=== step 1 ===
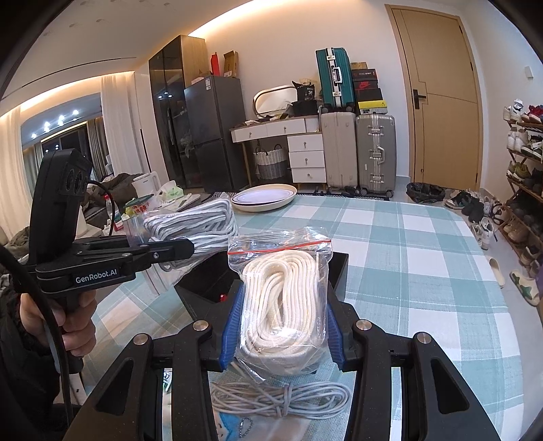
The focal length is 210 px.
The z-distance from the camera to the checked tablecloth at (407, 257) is 0.31 metres.
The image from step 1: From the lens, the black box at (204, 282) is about 0.26 metres away.
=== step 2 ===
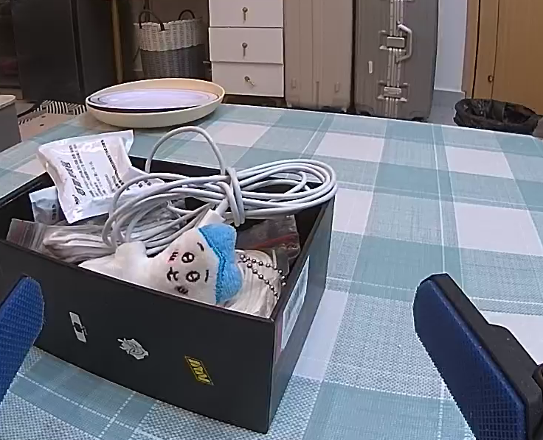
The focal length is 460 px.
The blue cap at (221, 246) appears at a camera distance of 0.20 metres.
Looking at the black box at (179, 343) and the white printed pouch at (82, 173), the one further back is the white printed pouch.
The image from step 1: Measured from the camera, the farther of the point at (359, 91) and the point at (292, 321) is the point at (359, 91).
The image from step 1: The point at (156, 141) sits 2.60 metres from the camera.
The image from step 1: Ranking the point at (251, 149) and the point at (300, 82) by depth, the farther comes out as the point at (251, 149).
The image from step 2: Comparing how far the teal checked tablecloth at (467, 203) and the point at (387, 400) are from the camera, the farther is the teal checked tablecloth at (467, 203).
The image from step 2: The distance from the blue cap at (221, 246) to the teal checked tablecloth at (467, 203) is 0.28 metres.
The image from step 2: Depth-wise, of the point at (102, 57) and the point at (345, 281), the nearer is the point at (345, 281).
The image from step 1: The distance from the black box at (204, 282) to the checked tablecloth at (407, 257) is 0.33 metres.
